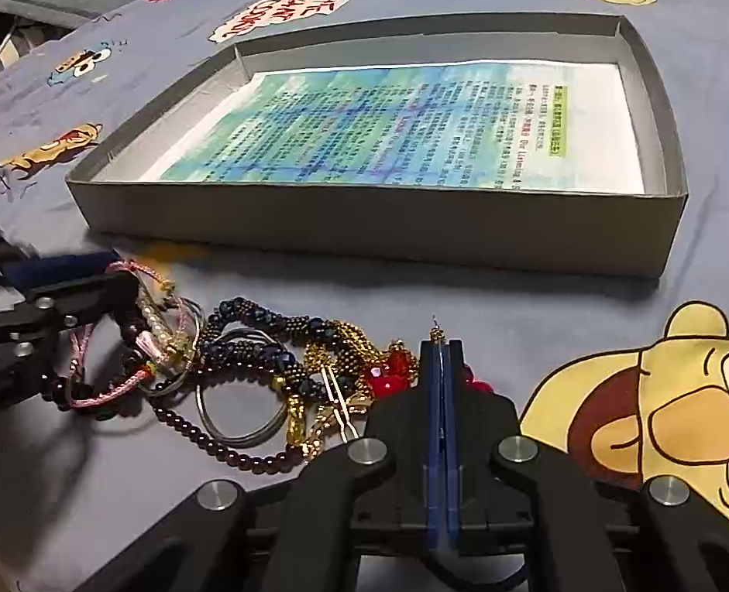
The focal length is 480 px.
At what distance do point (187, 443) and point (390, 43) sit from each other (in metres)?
0.27

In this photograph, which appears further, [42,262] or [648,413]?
[42,262]

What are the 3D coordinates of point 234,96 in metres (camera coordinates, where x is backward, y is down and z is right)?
(-0.333, -0.149, -0.104)

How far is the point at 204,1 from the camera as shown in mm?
581

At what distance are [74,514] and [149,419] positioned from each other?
2.27 inches

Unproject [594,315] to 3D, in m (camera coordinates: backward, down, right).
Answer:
(-0.144, 0.008, 0.075)

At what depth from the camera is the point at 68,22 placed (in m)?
0.68

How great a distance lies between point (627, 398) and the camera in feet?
0.42

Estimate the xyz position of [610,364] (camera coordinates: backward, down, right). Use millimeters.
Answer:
(-135, 23, 76)

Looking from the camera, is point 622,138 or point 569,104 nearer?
point 622,138

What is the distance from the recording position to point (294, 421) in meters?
0.16

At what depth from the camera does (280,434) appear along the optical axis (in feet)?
0.54

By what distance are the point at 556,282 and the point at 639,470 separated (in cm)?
7.0

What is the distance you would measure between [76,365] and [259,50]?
0.27 metres

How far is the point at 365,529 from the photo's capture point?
0.233 ft

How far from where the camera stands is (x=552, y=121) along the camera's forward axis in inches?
8.53

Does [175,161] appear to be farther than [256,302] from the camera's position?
Yes

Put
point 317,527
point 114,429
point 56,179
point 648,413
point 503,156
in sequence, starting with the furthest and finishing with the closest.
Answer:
point 56,179 > point 503,156 > point 114,429 > point 648,413 > point 317,527

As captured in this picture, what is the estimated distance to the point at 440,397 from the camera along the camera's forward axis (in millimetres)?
100

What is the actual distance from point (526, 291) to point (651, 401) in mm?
57

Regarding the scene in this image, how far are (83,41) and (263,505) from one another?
814 millimetres

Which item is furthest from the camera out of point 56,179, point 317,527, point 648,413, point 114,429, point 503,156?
point 56,179

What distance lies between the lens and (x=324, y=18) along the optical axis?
421 millimetres
